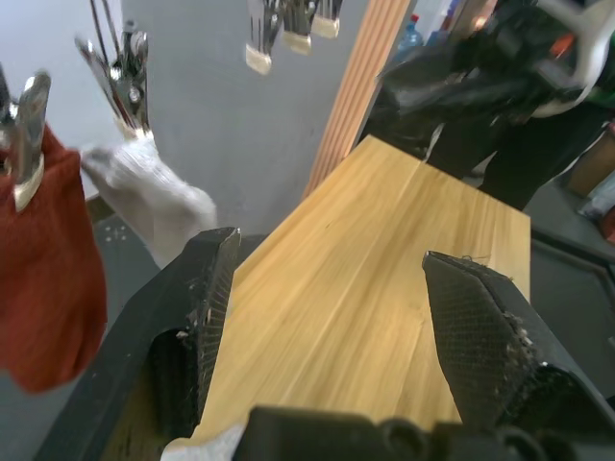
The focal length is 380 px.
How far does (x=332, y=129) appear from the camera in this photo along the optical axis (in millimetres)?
563

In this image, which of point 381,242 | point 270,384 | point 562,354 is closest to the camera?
point 562,354

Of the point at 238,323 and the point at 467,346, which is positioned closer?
the point at 467,346

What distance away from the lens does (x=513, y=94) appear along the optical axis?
0.649 ft

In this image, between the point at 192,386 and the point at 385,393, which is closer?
the point at 192,386

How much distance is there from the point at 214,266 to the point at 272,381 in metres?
0.232

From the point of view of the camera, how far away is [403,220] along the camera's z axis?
0.470 metres

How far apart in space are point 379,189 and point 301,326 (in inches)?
9.62

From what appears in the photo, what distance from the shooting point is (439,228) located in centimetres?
47.9

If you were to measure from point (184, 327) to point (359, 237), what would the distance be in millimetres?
371

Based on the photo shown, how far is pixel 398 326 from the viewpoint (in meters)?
0.355

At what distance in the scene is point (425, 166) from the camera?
57.6 centimetres

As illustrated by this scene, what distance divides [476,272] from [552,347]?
22 millimetres

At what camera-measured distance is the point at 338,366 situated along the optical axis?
30.7cm

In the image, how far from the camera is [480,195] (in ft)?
1.861

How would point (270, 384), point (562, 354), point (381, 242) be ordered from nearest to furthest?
point (562, 354), point (270, 384), point (381, 242)

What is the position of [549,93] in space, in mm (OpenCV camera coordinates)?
(127, -72, 196)

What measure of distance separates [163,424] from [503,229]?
546 mm

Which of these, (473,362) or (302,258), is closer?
(473,362)

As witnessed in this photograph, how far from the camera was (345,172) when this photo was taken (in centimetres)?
50.5

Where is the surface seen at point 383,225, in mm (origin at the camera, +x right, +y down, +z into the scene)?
(90, -6, 453)

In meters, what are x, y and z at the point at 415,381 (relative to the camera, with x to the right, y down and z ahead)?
(0.091, 0.129, 0.319)

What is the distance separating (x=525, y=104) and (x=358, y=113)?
347 millimetres
